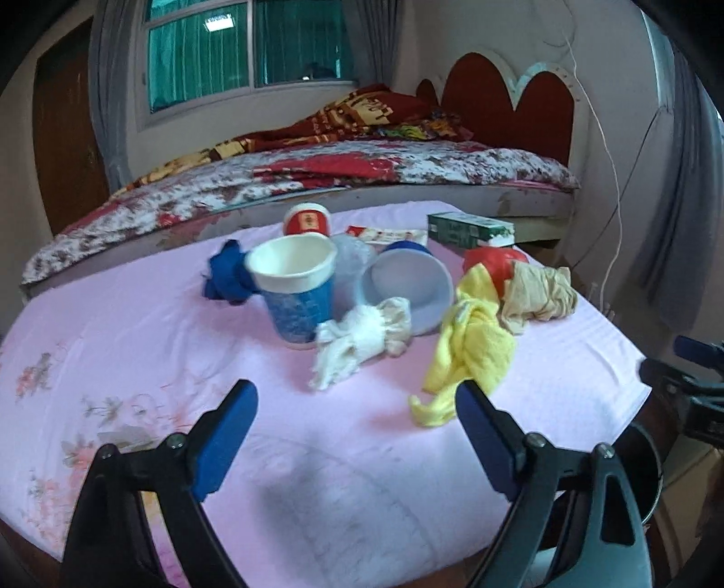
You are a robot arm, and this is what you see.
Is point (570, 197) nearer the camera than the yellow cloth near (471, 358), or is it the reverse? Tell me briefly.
The closer one is the yellow cloth near (471, 358).
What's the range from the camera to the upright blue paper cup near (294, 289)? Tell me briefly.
20.0 centimetres.
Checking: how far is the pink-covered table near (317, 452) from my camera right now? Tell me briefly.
It's about 16.8 centimetres away.
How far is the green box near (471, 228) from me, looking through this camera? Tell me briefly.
Around 32.0 centimetres.
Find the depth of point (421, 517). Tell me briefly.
Maybe 12.8 centimetres.
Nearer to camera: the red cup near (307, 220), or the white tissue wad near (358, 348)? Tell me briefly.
Pretty sure it's the white tissue wad.
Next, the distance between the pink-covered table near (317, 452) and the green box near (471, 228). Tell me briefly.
It comes to 30.5 centimetres.
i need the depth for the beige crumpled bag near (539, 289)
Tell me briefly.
The depth is 22.9 centimetres.
